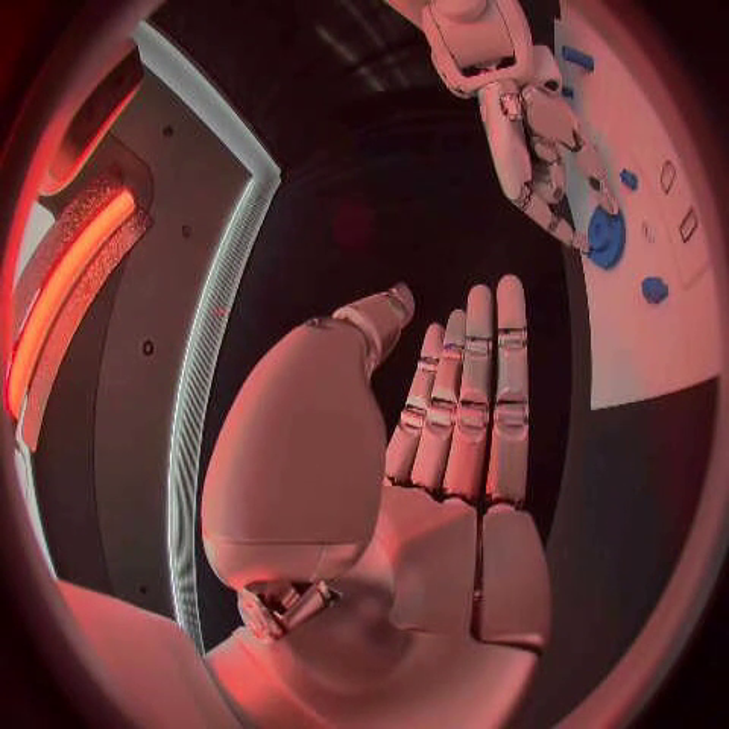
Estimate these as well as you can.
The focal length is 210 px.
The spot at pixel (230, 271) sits 124.4cm from the camera.
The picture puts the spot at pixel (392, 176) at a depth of 82.4cm.
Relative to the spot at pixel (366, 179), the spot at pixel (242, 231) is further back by 44.0cm.
